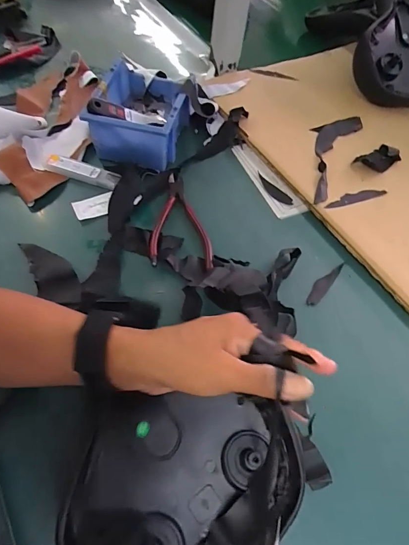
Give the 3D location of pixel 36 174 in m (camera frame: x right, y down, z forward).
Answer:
(-0.227, -0.132, 0.475)

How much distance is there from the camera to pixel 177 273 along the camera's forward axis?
426mm

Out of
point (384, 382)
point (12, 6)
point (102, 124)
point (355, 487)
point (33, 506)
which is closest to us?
point (33, 506)

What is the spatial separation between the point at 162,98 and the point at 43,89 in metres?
0.204

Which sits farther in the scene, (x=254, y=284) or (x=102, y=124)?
(x=102, y=124)

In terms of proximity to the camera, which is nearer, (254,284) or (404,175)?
(254,284)

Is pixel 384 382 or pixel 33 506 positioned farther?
pixel 384 382

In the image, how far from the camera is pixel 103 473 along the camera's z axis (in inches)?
11.27

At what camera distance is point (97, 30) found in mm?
771

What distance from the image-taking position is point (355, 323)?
422mm

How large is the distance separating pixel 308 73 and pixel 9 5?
0.600 meters

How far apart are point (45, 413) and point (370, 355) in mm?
335

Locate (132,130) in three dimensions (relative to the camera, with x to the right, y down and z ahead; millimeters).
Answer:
(-93, -184, 456)

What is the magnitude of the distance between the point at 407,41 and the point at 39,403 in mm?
773

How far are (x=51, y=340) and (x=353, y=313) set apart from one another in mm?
332

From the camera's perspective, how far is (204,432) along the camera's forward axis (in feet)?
0.992

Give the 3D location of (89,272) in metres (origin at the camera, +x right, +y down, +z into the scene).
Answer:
(-0.135, 0.000, 0.419)

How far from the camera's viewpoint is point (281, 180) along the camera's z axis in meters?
0.522

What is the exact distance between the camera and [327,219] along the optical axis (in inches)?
19.13

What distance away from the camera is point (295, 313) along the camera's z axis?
1.371ft

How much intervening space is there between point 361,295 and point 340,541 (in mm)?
247

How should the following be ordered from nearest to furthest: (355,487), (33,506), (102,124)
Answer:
(33,506) → (355,487) → (102,124)

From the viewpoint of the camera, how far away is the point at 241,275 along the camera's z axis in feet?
1.273
